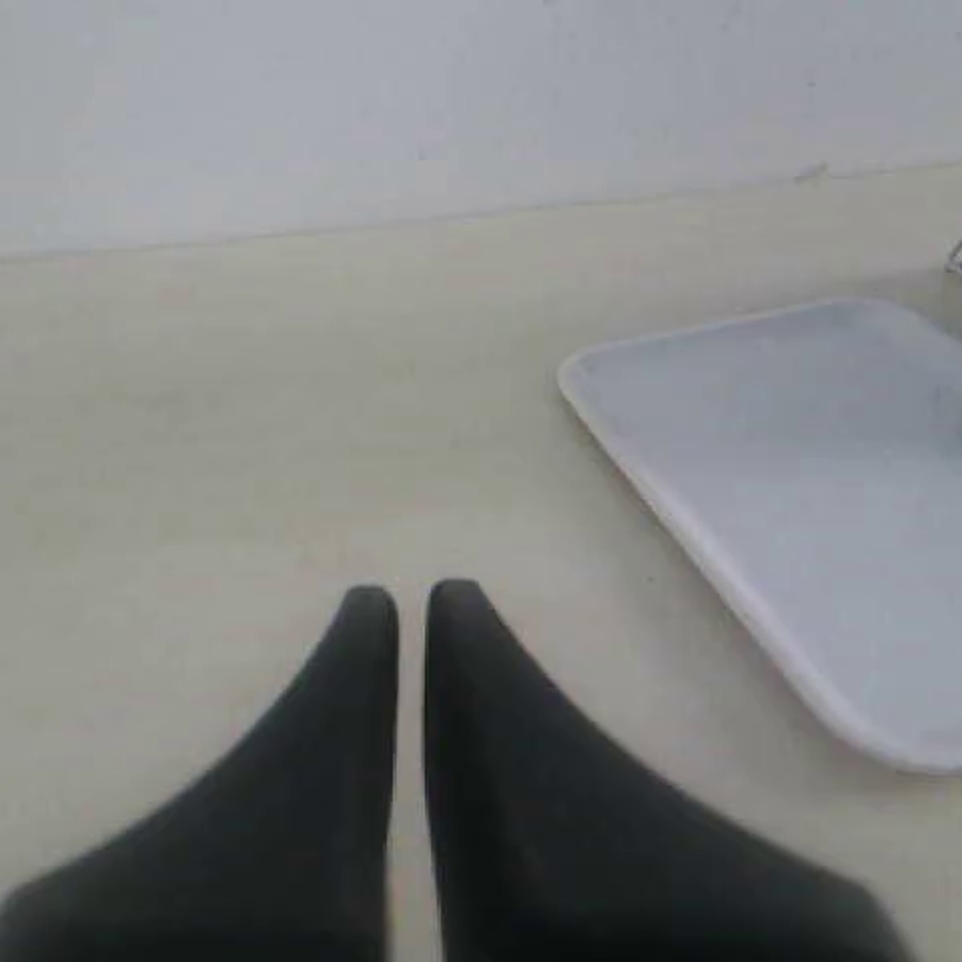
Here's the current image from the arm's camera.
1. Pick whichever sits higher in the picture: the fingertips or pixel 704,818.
the fingertips
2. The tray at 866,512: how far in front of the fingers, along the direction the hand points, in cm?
26.4 cm
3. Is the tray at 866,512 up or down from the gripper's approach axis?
down
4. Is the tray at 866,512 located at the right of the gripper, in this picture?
yep
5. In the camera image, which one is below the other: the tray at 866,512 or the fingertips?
the fingertips
